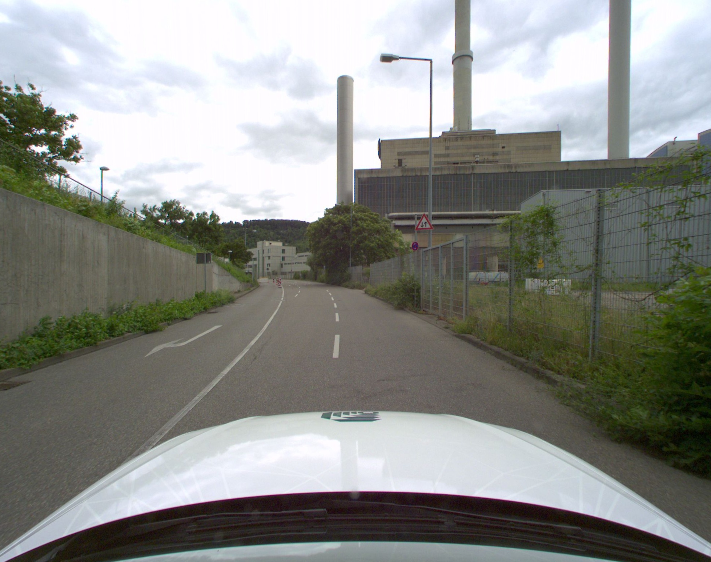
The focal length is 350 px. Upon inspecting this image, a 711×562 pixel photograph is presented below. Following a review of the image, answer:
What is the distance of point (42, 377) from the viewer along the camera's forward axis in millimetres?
5656

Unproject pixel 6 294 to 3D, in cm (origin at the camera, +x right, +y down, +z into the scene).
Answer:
(-738, 27, 724)

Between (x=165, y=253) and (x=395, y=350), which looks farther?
(x=165, y=253)

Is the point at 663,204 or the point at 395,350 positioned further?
the point at 395,350

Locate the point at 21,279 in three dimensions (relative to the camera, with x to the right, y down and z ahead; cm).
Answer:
(-741, -3, 761)

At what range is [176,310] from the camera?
46.0 ft

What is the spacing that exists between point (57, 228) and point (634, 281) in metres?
11.9

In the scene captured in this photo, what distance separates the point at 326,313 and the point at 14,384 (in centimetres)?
1076

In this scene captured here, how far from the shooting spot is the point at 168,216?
100 feet

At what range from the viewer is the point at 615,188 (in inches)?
184

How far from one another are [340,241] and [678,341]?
46.7 meters

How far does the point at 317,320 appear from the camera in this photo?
12.7m

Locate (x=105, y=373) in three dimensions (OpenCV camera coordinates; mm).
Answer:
(-4247, 1549, 5885)

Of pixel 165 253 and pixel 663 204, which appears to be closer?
pixel 663 204

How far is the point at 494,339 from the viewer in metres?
7.40

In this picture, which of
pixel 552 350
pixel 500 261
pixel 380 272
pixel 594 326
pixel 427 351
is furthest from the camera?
pixel 380 272

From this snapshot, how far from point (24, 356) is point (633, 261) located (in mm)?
9544

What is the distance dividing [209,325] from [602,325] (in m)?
10.9

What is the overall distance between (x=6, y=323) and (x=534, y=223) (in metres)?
10.9

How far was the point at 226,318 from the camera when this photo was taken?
46.3 feet

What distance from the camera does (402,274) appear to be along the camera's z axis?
17.9 m

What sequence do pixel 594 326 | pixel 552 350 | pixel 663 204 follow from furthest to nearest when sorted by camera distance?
pixel 552 350, pixel 594 326, pixel 663 204

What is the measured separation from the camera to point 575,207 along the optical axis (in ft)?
18.4
